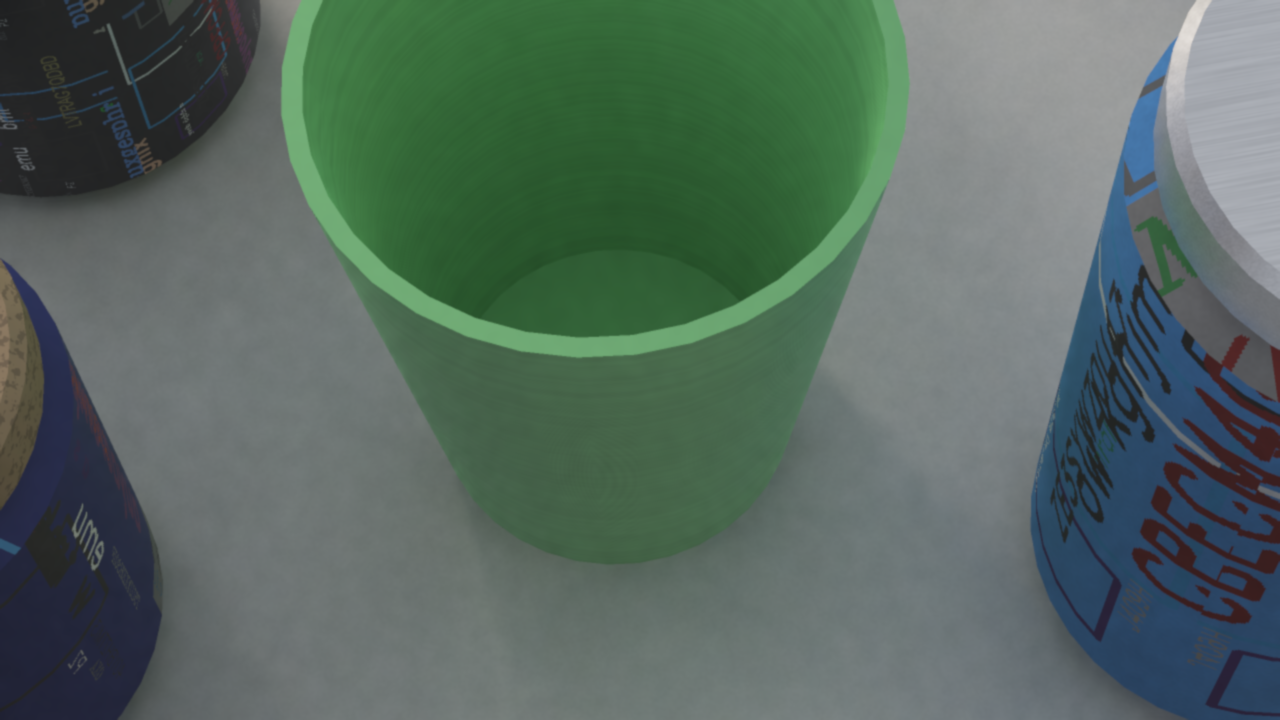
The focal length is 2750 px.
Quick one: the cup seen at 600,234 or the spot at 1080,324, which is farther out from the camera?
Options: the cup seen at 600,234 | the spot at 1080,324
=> the cup seen at 600,234
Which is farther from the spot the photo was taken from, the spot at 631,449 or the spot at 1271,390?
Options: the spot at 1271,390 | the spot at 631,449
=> the spot at 631,449
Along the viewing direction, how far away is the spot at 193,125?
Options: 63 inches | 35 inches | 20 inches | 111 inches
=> 20 inches
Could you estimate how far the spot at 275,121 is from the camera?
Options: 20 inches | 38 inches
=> 20 inches
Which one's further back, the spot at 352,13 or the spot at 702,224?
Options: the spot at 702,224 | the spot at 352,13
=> the spot at 702,224
